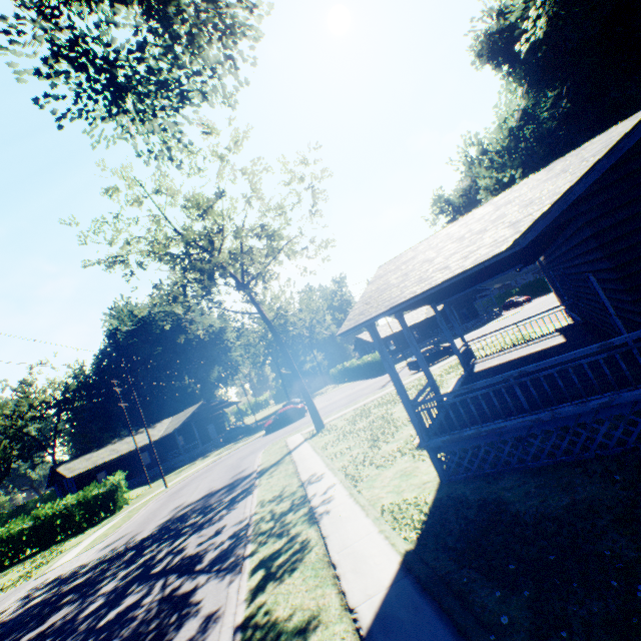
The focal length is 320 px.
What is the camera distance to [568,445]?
21.8 ft

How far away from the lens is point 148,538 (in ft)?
48.9

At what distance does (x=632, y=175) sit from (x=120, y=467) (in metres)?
50.5

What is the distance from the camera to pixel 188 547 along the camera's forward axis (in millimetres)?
11500

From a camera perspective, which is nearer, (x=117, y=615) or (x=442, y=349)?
(x=117, y=615)

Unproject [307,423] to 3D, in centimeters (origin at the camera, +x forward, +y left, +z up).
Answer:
(2864, 112, -917)

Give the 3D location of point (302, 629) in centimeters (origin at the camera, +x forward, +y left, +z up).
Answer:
(524, 29, -505)

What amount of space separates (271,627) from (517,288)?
2625 inches

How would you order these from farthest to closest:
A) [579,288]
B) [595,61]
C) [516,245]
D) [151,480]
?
[151,480] → [595,61] → [579,288] → [516,245]

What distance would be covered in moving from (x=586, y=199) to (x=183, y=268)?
20374mm

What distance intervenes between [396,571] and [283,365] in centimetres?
6687

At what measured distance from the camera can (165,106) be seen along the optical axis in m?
15.4

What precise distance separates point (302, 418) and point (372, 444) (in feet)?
68.7

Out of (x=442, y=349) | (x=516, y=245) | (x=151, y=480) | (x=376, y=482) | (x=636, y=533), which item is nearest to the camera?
(x=636, y=533)

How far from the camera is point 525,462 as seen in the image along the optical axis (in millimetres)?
7078

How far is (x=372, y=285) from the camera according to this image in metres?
11.1

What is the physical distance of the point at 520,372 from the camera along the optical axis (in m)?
6.93

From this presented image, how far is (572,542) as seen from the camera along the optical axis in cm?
470

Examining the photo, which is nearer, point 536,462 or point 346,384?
point 536,462

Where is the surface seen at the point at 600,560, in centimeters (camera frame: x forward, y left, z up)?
(423, -369, -316)

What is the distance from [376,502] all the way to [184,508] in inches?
542

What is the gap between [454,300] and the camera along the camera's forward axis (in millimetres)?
51000

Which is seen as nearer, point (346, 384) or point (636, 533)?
point (636, 533)
